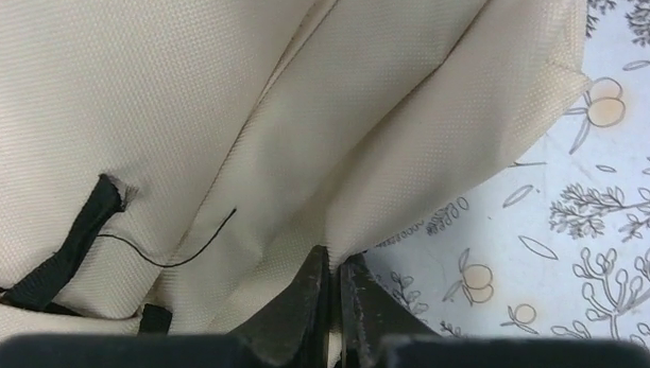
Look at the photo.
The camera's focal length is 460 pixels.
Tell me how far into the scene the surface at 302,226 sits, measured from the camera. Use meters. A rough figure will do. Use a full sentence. The estimated depth of the surface at 302,226 from the camera is 0.15 m.
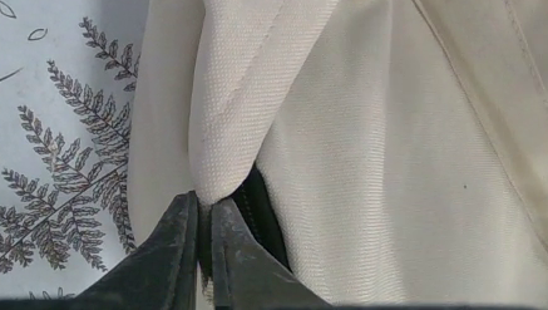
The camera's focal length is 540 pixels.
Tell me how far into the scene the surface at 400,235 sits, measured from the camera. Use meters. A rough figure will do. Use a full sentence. The estimated depth of the surface at 400,235 from the camera is 0.24 m.
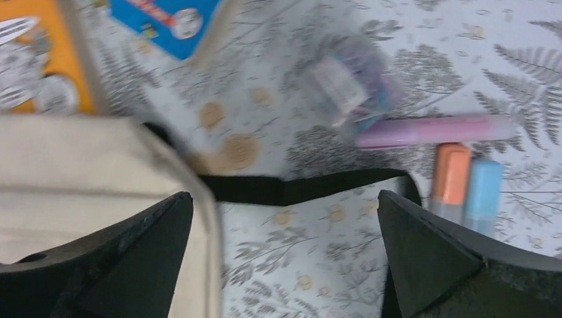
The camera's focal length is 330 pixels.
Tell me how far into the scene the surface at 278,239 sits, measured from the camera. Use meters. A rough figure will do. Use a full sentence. The estimated depth of the surface at 278,239 from the camera is 0.29 m.
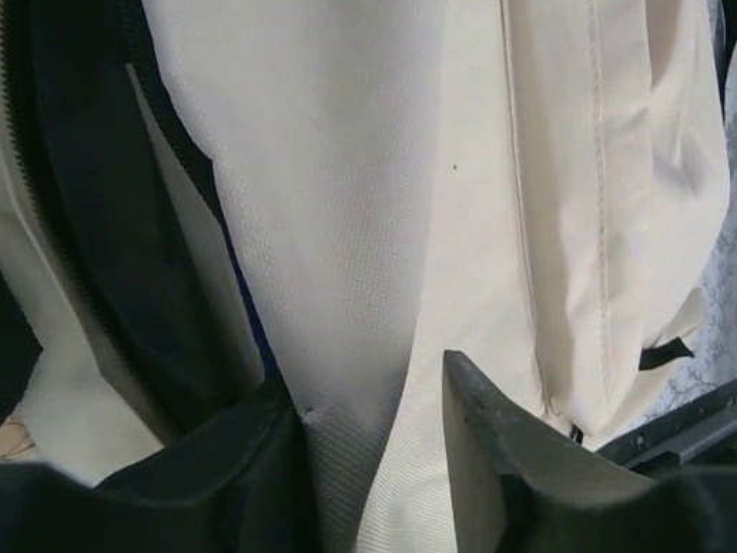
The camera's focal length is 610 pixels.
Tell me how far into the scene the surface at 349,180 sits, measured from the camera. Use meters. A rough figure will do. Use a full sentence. The estimated depth of the surface at 349,180 from the camera is 0.13 m.
